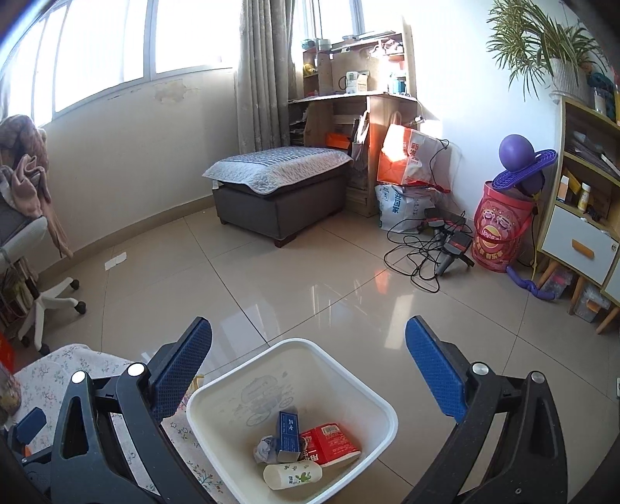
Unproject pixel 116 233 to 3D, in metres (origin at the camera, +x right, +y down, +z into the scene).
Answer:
(-1.376, -0.142, 1.284)

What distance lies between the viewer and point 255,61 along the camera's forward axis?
45.81 inches

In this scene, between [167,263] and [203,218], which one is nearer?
[167,263]

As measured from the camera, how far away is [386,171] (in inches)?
45.21

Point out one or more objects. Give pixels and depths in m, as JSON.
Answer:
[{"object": "grey ottoman", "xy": [283, 190], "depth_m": 1.008}]

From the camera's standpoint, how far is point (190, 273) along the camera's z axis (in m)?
0.975

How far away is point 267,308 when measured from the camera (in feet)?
2.565

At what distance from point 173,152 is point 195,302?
3.824ft

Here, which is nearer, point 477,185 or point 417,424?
point 417,424

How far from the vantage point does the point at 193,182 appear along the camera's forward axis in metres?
1.546

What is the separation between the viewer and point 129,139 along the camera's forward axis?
111.4cm

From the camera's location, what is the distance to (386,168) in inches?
45.13

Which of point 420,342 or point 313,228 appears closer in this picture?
point 420,342

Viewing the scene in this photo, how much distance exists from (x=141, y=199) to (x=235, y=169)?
881mm

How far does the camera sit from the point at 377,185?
3.973ft

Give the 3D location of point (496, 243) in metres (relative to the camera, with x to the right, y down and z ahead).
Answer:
(0.783, -0.042, 0.778)

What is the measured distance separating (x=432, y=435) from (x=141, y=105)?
82.50 inches

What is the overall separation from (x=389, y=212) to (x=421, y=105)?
66.0 centimetres
